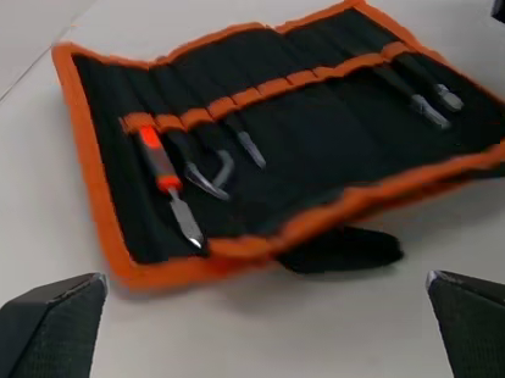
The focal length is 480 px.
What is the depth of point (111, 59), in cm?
27.5
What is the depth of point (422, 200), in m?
0.194
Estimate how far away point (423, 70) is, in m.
0.253
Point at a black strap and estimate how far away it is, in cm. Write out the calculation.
Location: (344, 248)
Edges: (282, 253), (400, 245)
Span in pixels = sqrt((400 - 282)^2 + (253 - 245)^2) = 118 px
Physical span ≈ 4.5 cm
Distance = focal length * physical span / span in pixels = 480 * 4.5 / 118 = 18.3 cm
